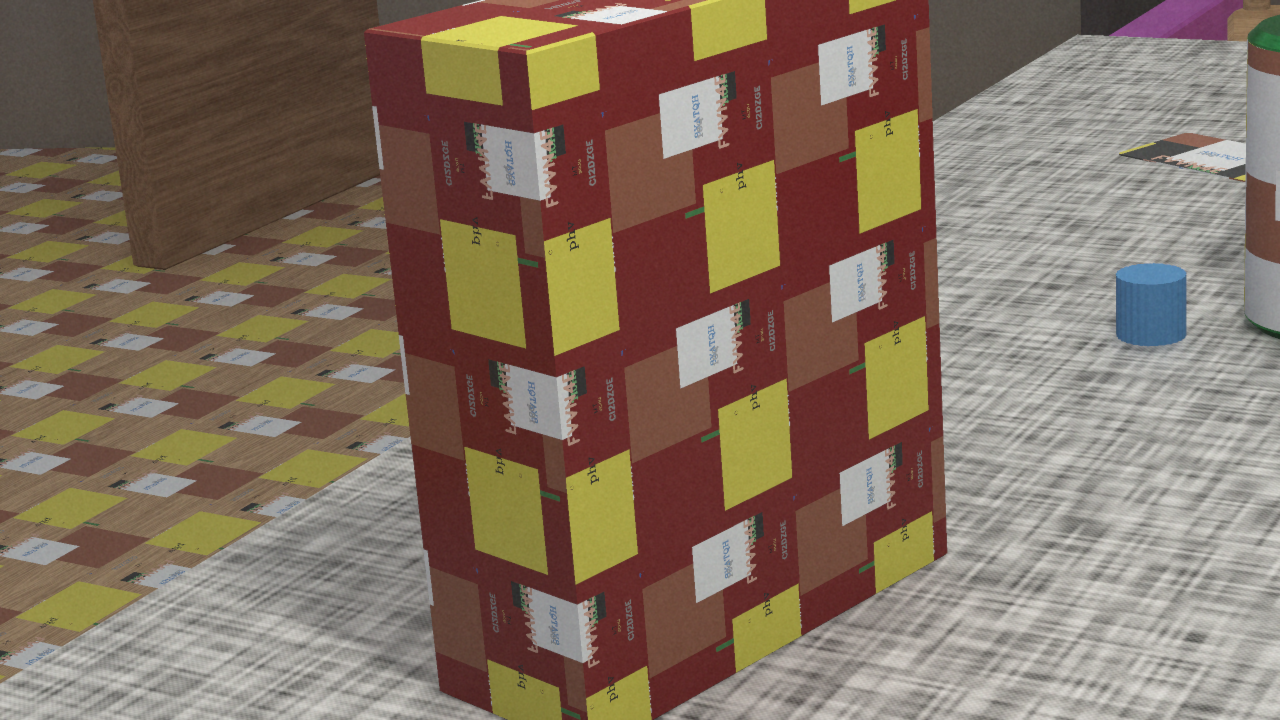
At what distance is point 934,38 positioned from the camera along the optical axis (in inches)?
151.84

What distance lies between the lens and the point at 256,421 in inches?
112.27

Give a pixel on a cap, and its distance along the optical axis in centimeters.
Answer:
(1151, 304), 93.3 centimeters

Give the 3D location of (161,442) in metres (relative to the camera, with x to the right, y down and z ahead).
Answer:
(-0.572, 0.099, 2.808)

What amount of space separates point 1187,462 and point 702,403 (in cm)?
23.8

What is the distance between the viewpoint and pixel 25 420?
2917 millimetres

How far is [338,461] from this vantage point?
106.53 inches

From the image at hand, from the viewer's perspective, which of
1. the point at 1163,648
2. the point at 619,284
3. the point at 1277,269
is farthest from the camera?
the point at 1277,269

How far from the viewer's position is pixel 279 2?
3.65m

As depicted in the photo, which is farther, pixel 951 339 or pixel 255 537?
pixel 951 339

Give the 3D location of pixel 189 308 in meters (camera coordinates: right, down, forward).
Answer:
(-0.634, -0.072, 3.305)

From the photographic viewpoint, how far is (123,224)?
375.5cm

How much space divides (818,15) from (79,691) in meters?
0.30

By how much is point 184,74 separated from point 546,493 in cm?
295.0

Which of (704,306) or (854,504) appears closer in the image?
(704,306)

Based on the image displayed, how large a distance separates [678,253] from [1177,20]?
2.17m

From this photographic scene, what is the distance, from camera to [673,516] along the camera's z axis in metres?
0.67

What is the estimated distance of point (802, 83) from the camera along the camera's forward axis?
0.67 m
